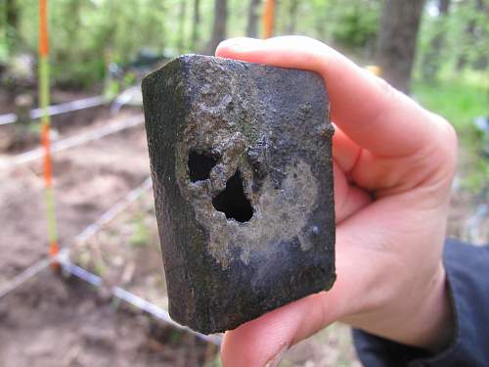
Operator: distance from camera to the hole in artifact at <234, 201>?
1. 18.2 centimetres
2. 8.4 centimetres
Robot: 1
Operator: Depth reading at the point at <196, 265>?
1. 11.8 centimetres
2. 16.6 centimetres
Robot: 2
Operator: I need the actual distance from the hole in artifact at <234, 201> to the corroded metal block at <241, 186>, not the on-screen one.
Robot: 0.6 centimetres
